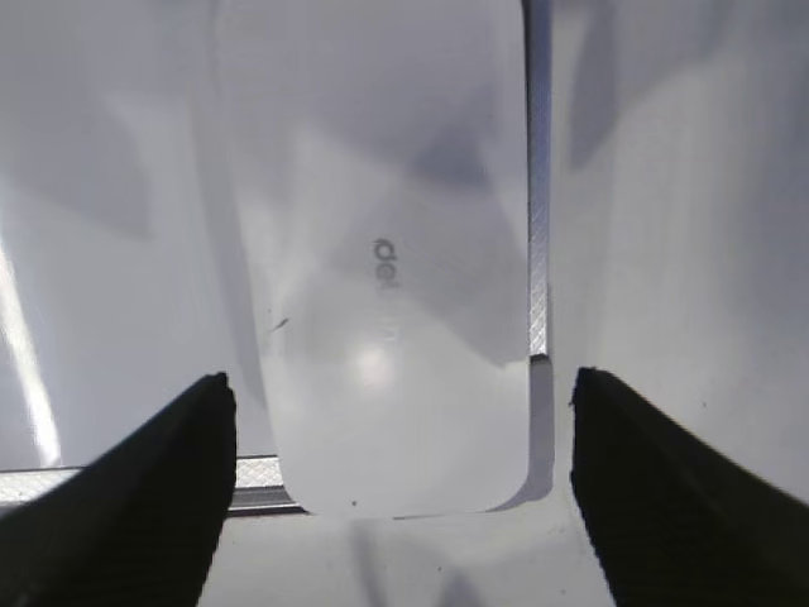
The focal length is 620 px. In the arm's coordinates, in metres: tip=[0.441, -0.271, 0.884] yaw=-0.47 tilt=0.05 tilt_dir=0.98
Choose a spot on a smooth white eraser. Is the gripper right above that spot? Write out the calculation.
Smooth white eraser: pixel (386, 253)
Going straight down, the gripper lands at: (398, 347)
Gap right in the picture ≈ -0.003 m
Gap up in the picture ≈ 0.023 m
Picture right, in the arm's axes = (cos(yaw), sin(yaw)) = (cos(-0.47), sin(-0.47)) = (0.892, -0.453)
Picture up, in the arm's axes = (-sin(yaw), cos(yaw)) = (0.453, 0.892)
Move = gap right × picture right + gap up × picture up = -0.003 × (0.892, -0.453) + 0.023 × (0.453, 0.892) = (0.008, 0.022) m
New position = tip + move = (0.441, -0.271) + (0.008, 0.022) = (0.449, -0.249) m
Length of the move = √(0.008² + 0.022²) = 0.023 m
Lined up (within 0.02 m)? 0.023 ≥ 0.02, so no
